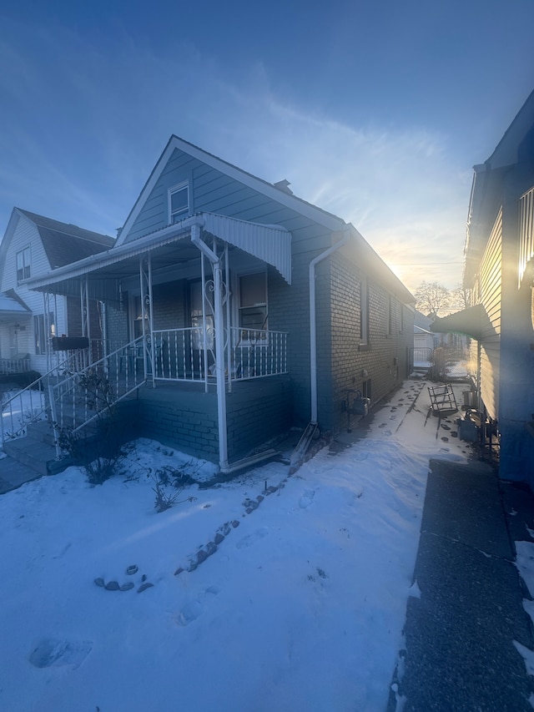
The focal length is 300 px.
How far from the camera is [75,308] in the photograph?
565 inches

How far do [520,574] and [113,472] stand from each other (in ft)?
16.0

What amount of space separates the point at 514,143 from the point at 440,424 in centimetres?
533

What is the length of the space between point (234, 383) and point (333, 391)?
188 cm

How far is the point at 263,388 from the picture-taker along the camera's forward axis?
5266 mm

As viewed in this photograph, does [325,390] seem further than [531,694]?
Yes

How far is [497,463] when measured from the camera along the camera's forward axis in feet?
15.4

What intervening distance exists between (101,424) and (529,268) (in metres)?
6.24

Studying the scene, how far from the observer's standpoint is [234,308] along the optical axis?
6605 mm

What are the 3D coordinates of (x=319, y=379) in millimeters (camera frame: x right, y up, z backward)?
(996, -446, -5797)

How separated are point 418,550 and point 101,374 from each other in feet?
19.2

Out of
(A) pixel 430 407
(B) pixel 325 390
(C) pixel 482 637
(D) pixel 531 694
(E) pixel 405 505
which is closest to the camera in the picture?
(D) pixel 531 694

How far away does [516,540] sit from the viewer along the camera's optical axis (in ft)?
9.75

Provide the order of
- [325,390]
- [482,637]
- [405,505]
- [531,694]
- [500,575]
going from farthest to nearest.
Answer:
1. [325,390]
2. [405,505]
3. [500,575]
4. [482,637]
5. [531,694]

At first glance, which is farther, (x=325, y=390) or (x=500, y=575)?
(x=325, y=390)

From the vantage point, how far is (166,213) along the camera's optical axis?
8.16m

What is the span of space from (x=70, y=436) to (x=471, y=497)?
567cm

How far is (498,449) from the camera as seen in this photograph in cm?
525

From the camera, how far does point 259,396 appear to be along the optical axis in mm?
5184

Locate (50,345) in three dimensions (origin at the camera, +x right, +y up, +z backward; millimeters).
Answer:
(-5001, 251, -7012)

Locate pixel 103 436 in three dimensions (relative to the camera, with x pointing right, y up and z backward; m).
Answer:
(-2.69, -1.32, -5.00)

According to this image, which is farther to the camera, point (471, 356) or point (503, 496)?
point (471, 356)

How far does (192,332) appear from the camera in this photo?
7703 mm
